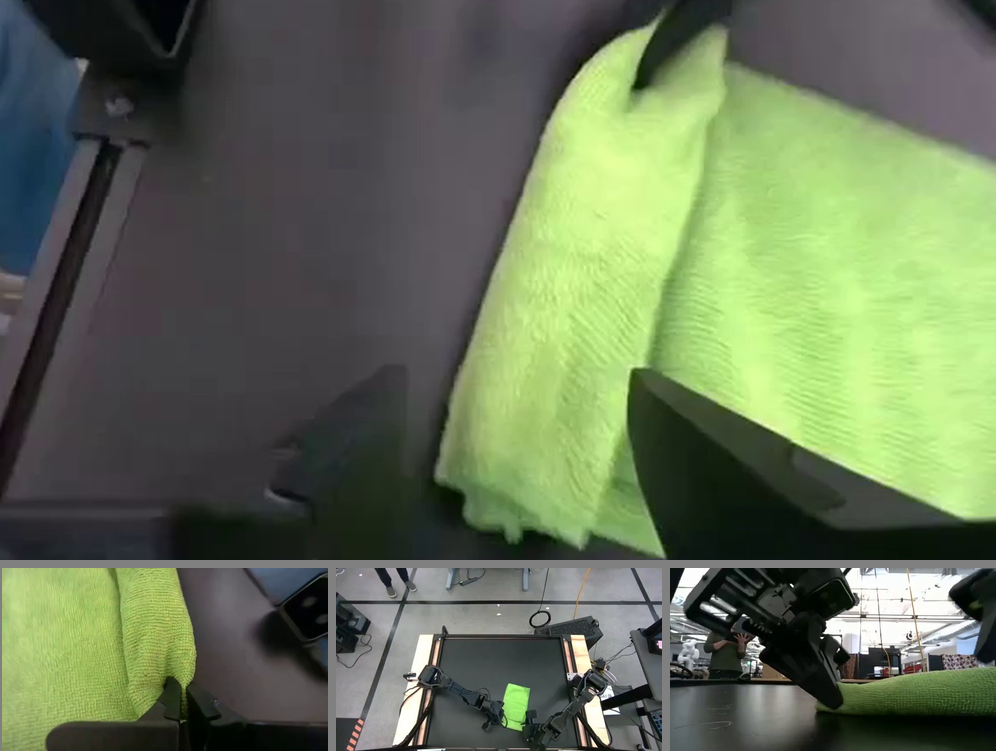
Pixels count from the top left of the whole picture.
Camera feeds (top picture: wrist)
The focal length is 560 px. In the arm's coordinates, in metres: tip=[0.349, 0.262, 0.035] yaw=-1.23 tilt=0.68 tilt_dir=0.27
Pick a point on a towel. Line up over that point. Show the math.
Towel: pixel (609, 322)
Spot straight below the gripper: (507, 402)
Error right in the picture ≈ 0.026 m
Error up in the picture ≈ 0.019 m
Picture right, in the arm's axes = (cos(yaw), sin(yaw)) = (cos(-1.23), sin(-1.23)) = (0.334, -0.942)
Picture up, in the arm's axes = (-sin(yaw), cos(yaw)) = (0.942, 0.334)
Move = error right × picture right + error up × picture up = 0.026 × (0.334, -0.942) + 0.019 × (0.942, 0.334) = (0.027, -0.018) m
Target = tip + move = (0.349, 0.262) + (0.027, -0.018) = (0.376, 0.244) m
Length of the move = √(0.027² + (-0.018)²) = 0.032 m
Lined up before moving (within 0.02 m)? 0.032 ≥ 0.02, so no
